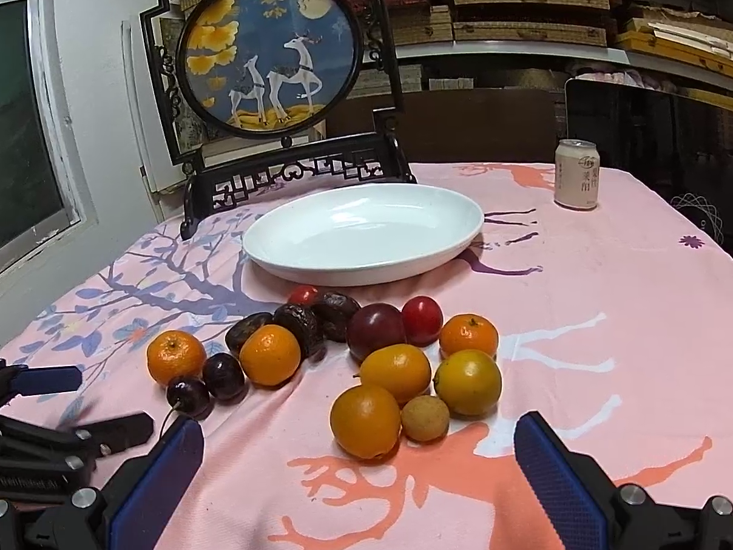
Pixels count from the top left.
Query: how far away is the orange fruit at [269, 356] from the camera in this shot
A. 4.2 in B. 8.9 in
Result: B. 8.9 in
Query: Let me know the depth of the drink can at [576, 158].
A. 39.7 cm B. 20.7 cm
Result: A. 39.7 cm
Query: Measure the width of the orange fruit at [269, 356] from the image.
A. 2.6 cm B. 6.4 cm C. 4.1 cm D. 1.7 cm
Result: C. 4.1 cm
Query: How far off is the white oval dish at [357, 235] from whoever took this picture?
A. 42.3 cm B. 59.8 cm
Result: A. 42.3 cm
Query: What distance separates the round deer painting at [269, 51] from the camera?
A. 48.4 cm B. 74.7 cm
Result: A. 48.4 cm
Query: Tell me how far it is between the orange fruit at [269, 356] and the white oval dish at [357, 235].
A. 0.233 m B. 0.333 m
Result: A. 0.233 m
